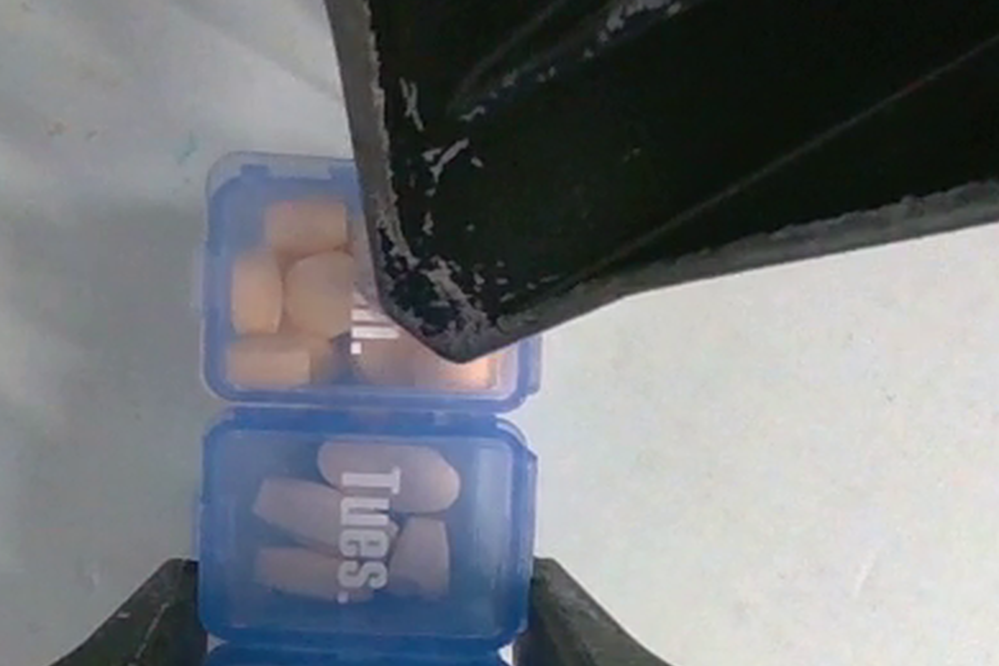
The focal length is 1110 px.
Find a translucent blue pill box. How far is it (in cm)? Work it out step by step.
Location: (362, 508)
Endpoints: (201, 523), (531, 541)
Apparent size = sqrt((531 - 201)**2 + (541 - 523)**2) = 330 px
True size ~ 3.9 cm
Distance from the camera = focal length * true size / apparent size = 1110 * 3.9 / 330 = 13.1 cm
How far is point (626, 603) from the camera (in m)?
0.155
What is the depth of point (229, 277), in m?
0.133
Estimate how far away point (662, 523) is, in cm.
15.4
